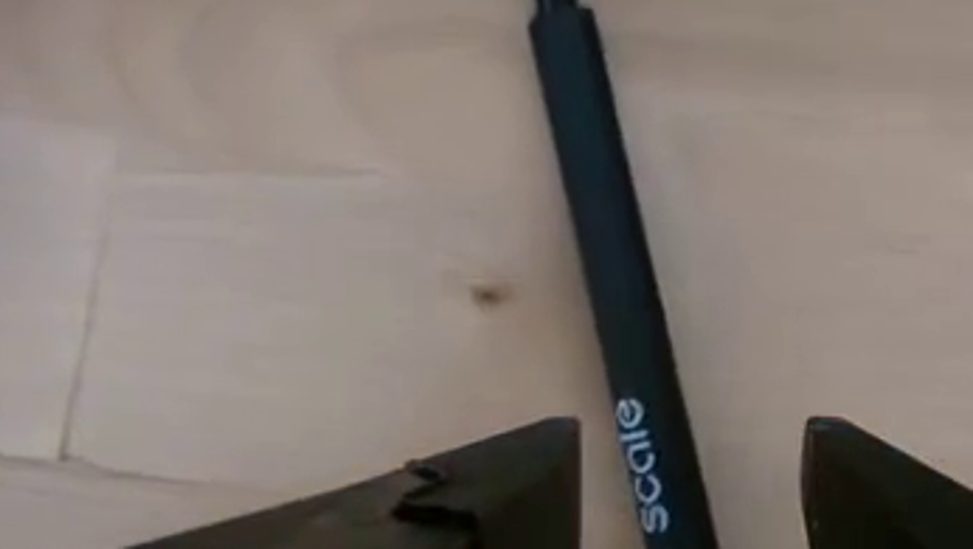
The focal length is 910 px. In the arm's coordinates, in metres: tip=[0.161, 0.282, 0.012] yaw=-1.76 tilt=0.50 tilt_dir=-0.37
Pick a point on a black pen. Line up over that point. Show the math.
Black pen: at (600, 266)
Going straight down, the gripper lands at: (644, 455)
Offset right in the picture ≈ -0.006 m
Offset up in the picture ≈ 0.026 m
Picture right, in the arm's axes = (cos(yaw), sin(yaw)) = (cos(-1.76), sin(-1.76)) = (-0.188, -0.982)
Picture up, in the arm's axes = (-sin(yaw), cos(yaw)) = (0.982, -0.188)
Move = offset right × picture right + offset up × picture up = -0.006 × (-0.188, -0.982) + 0.026 × (0.982, -0.188) = (0.027, 0.001) m
New position = tip + move = (0.161, 0.282) + (0.027, 0.001) = (0.188, 0.283) m
Length of the move = √(0.027² + 0.001²) = 0.027 m
Lined up before the move (within 0.02 m)? 0.027 ≥ 0.02, so no
